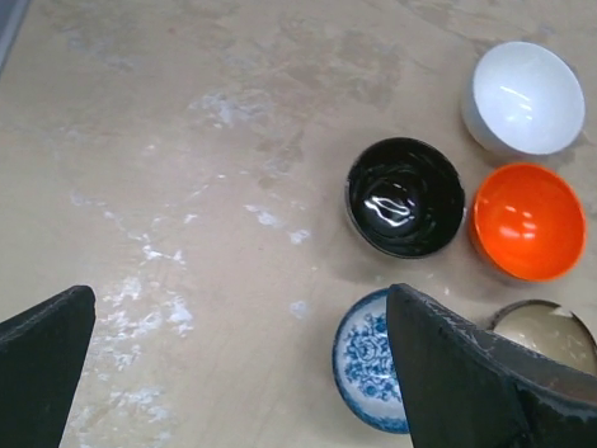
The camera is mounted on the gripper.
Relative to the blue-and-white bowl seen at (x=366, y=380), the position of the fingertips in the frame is higher.
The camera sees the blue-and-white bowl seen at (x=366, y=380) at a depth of 446 millimeters.
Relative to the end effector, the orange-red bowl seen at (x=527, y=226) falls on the right.
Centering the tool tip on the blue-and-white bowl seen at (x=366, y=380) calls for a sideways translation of 99 millimeters to the right.
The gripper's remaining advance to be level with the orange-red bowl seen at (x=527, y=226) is 233 millimeters.
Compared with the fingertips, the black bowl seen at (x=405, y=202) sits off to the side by 146 millimeters to the right.
